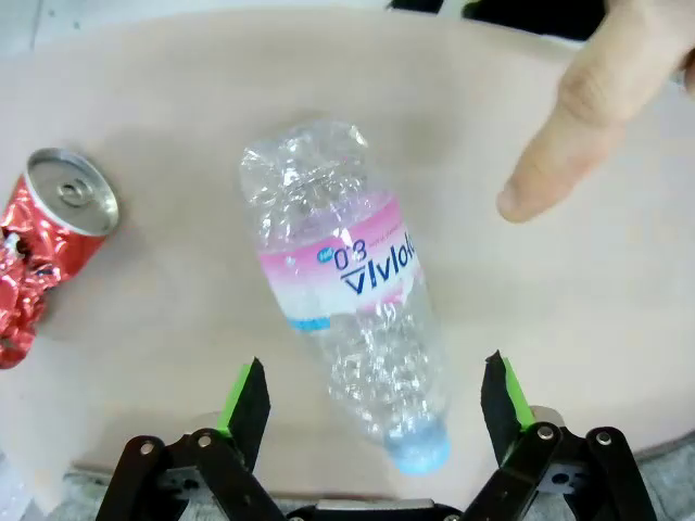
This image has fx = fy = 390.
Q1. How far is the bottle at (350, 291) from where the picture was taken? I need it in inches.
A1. 5.1 in

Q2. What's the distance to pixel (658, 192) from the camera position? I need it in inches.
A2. 6.8 in

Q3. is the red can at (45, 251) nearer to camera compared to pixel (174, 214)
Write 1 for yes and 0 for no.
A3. 1

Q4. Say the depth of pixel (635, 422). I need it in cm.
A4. 23.3 cm

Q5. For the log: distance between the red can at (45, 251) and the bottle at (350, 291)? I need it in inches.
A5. 5.0 in

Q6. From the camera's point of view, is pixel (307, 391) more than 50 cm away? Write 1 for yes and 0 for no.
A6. 0

